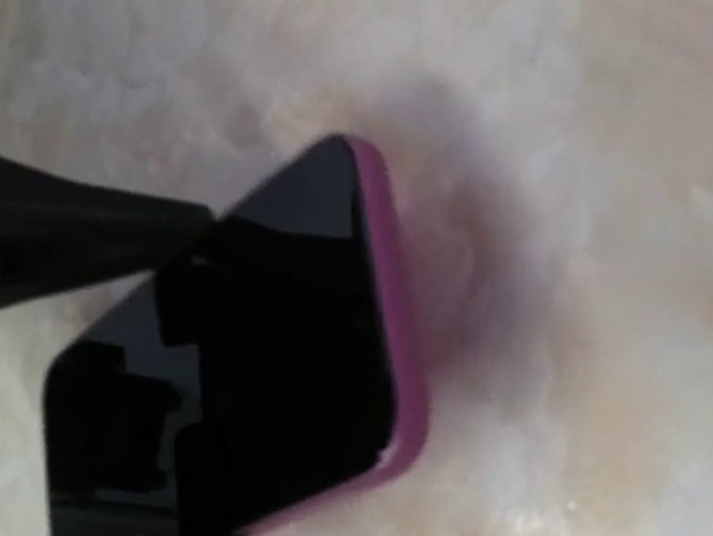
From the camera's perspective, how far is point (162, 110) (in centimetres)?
28.4

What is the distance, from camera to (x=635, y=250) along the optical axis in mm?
178

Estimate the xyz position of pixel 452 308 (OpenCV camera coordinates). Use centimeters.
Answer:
(2.0, 0.8, 20.6)

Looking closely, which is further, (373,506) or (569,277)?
(373,506)

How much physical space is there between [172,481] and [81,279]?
58mm

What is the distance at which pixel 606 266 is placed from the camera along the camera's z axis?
0.597 feet

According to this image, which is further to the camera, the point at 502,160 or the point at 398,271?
the point at 502,160

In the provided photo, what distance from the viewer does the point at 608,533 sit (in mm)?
175

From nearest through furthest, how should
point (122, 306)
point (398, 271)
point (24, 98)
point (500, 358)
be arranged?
point (398, 271), point (500, 358), point (122, 306), point (24, 98)

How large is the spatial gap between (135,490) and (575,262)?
11.4 cm

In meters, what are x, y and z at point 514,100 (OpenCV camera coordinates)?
(0.033, -0.035, 0.201)

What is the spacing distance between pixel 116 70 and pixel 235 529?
169mm

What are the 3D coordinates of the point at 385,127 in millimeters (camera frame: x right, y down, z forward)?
(7, -32, 224)

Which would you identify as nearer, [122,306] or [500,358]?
[500,358]

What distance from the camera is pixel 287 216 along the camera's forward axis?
0.196 m

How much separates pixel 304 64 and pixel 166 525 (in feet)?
0.382

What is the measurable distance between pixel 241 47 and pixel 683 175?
0.135 meters

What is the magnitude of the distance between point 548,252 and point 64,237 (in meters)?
0.116

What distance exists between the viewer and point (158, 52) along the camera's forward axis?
28.9 cm

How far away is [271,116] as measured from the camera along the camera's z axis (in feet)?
0.824

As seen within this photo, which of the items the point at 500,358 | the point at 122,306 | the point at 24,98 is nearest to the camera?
the point at 500,358

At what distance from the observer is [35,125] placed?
1.104ft

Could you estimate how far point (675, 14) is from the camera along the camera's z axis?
0.177 metres
